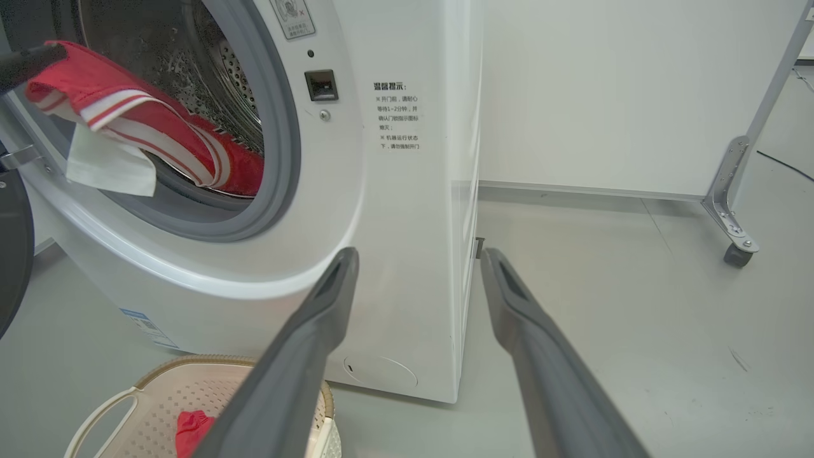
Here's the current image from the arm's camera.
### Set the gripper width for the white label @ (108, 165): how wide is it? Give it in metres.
0.042 metres

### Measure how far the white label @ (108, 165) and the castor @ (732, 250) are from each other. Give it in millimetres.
1036 millimetres

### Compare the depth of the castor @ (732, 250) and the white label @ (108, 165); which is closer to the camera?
The white label

